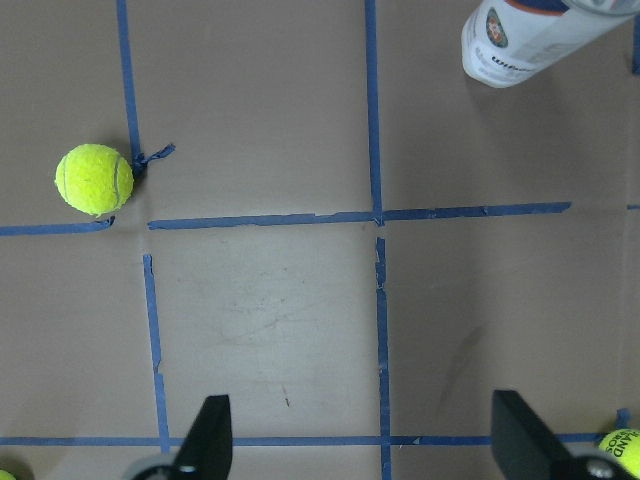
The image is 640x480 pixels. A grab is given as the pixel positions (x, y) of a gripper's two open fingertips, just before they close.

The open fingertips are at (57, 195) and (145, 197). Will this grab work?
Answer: Yes

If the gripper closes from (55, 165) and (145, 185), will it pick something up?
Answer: Yes

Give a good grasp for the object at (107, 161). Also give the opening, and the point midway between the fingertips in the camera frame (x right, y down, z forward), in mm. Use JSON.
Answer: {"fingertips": [[96, 133], [103, 224]], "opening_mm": 86, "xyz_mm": [-214, -57, 441]}

